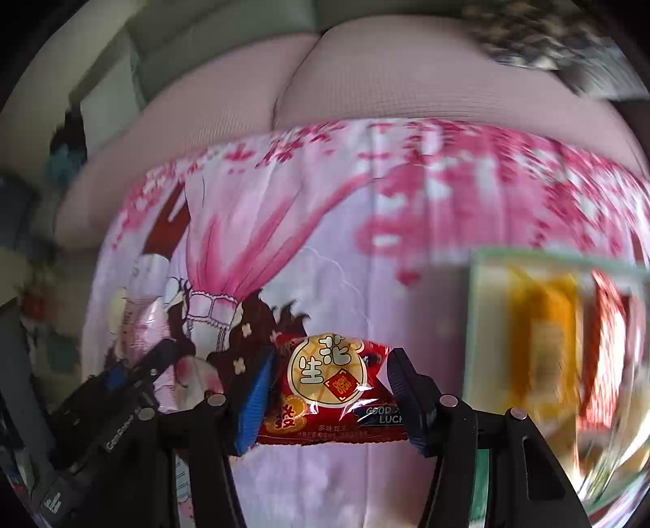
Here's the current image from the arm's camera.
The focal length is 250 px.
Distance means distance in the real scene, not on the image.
Please give distance of pixel column 407, row 243 from pixel column 252, row 385. Roughly is fine.
0.15 m.
Depth of pixel column 252, row 385 from the viewer? Roughly is fine.
0.08 m.
Would you say pixel column 413, row 259 lies more than 0.08 m from where the camera is?
Yes.
Out of pixel column 407, row 243 and pixel column 222, row 162, which is closer in?
Pixel column 407, row 243.
Say the depth of pixel column 479, row 268. Roughly is fine.
0.16 m.
Quick one: depth of pixel column 312, row 466? Roughly is fine.
0.16 m.
